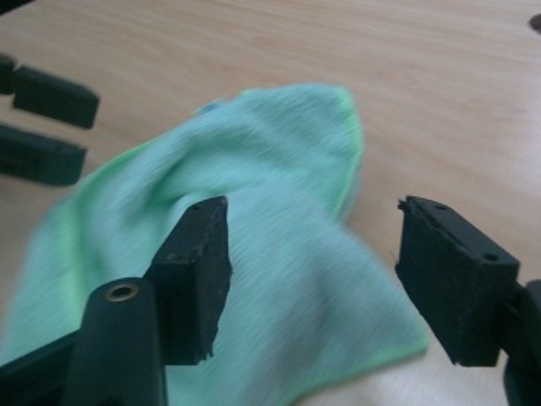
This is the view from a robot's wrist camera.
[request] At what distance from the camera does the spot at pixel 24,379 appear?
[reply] It's roughly 5.8 cm from the lens.
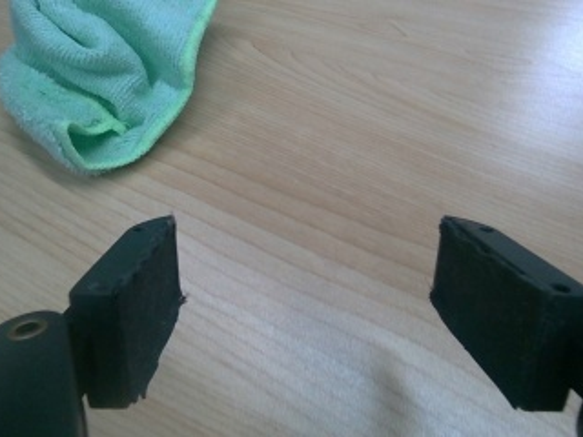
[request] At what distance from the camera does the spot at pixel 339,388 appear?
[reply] It's roughly 12.8 cm from the lens.
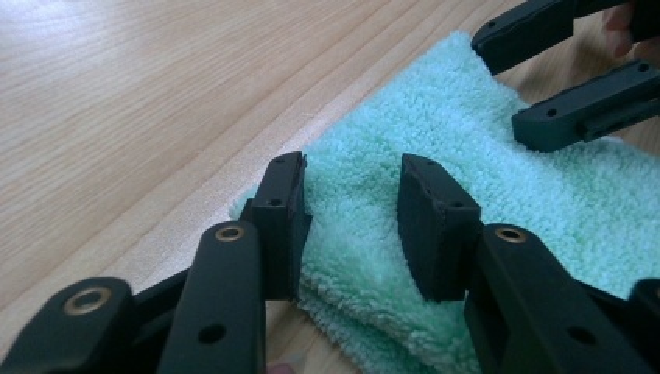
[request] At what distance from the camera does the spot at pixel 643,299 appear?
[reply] It's roughly 5.7 cm from the lens.
